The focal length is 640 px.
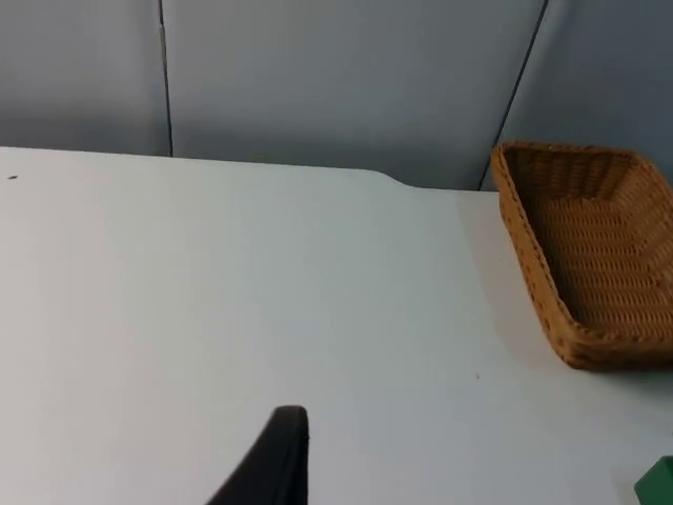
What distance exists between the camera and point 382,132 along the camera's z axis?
808 millimetres

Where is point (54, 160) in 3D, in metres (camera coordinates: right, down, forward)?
(-0.325, -0.118, 0.738)

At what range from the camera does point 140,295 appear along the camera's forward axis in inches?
24.15

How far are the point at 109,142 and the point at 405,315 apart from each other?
1.453ft

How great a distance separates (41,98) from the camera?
0.764 meters

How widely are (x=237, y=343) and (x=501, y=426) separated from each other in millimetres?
244

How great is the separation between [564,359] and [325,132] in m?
0.396

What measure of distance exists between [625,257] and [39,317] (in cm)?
60.9

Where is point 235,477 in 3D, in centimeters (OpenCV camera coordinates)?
(-1.4, 2.7, 8.4)

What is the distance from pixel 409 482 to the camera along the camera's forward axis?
51.2cm

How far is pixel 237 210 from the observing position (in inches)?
28.19

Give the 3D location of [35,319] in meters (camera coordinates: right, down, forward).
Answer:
(-0.271, 0.049, 0.579)

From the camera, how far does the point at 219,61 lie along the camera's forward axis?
2.413 ft

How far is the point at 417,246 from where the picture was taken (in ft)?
2.330

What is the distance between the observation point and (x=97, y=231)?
666mm

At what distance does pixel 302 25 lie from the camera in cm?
70.8

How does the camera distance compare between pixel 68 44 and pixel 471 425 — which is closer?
pixel 471 425

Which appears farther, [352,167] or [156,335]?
[352,167]

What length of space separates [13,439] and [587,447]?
1.524 feet

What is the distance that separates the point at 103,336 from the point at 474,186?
0.520 m

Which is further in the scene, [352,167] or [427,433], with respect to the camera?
[352,167]
